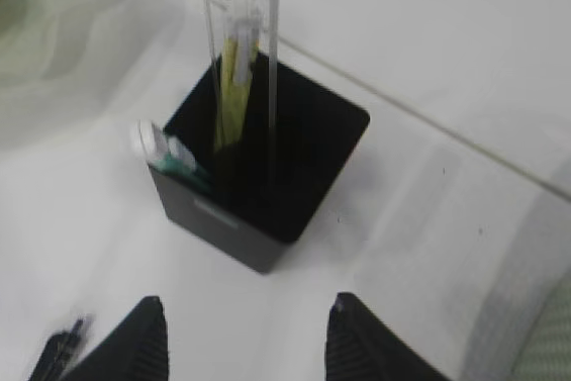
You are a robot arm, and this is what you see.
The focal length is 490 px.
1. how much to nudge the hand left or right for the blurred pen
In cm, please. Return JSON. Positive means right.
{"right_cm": -10.3}
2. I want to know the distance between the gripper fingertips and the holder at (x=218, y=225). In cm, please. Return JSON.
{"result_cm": 11.7}
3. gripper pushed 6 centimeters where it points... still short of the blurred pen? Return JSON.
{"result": true}
